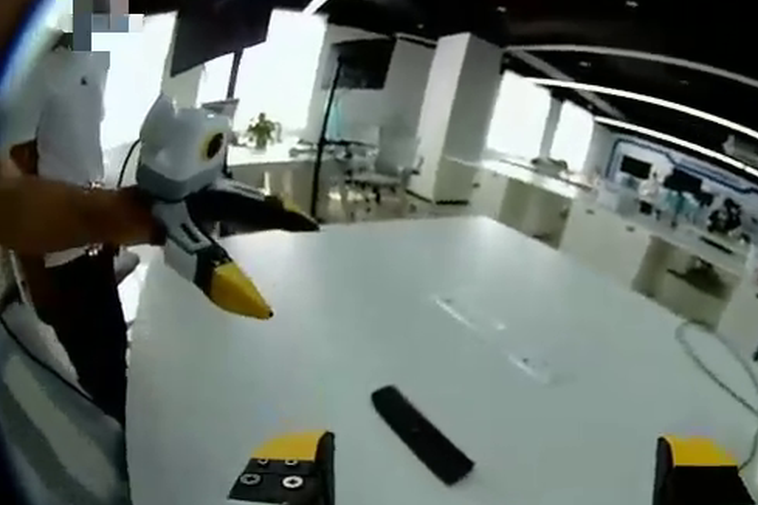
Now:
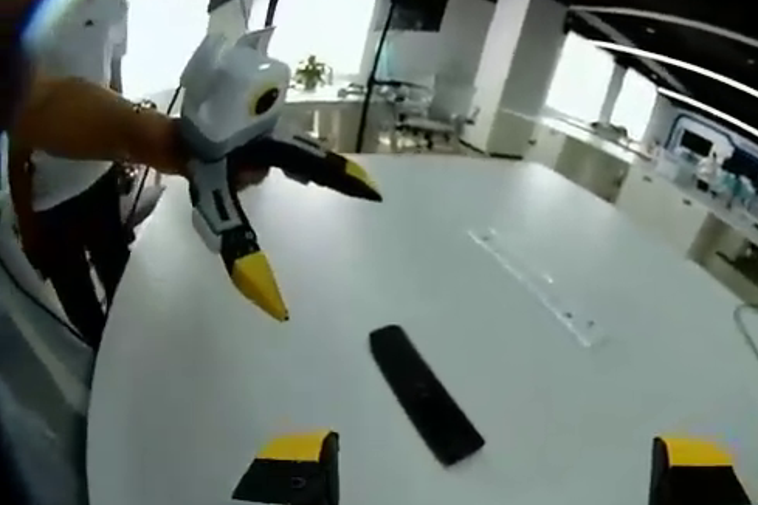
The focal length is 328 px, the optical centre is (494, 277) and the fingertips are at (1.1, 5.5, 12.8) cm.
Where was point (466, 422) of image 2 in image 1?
[455, 449]
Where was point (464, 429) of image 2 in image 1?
[455, 455]
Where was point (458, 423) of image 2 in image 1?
[449, 450]
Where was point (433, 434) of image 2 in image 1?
[433, 462]
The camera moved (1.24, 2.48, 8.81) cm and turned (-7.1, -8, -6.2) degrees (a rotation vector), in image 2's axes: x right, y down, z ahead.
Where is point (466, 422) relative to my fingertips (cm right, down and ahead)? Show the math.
Same point in image 1: (455, 449)
Lens distortion: too large to triangulate
Depth by eye ≈ 25.2 cm
Right of the camera ≈ -2.3 cm
Down from the camera ≈ 12.0 cm
From the fingertips = (right, down, depth) - fingertips = (-2.3, 12.0, 25.2) - (1.1, 5.5, 12.8) = (-3.4, 6.5, 12.4) cm
Would the fingertips close on that exact spot? no
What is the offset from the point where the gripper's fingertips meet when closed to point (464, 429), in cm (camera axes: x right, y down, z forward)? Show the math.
Same point in image 1: (455, 455)
Lens distortion: too large to triangulate
Depth by eye ≈ 24.5 cm
Right of the camera ≈ -2.4 cm
Down from the camera ≈ 12.4 cm
From the fingertips = (right, down, depth) - fingertips = (-2.4, 12.4, 24.5) - (1.1, 5.5, 12.8) = (-3.5, 6.9, 11.7) cm
Would the fingertips close on that exact spot? no
